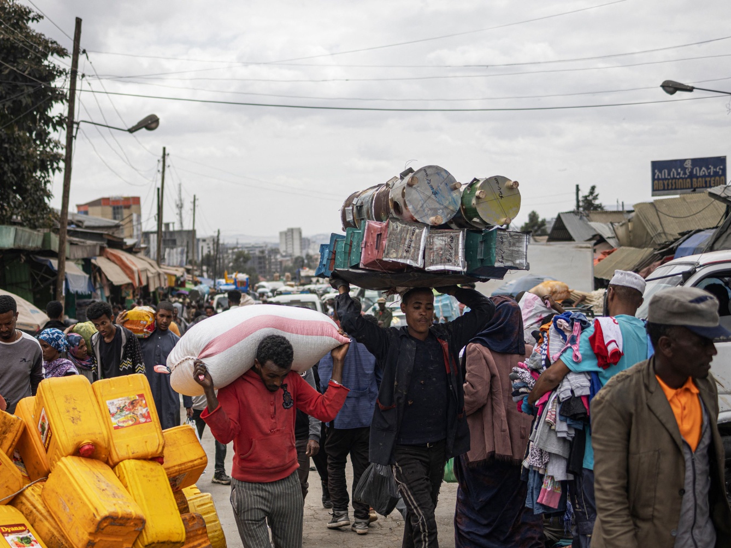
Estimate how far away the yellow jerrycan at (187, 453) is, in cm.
425.8
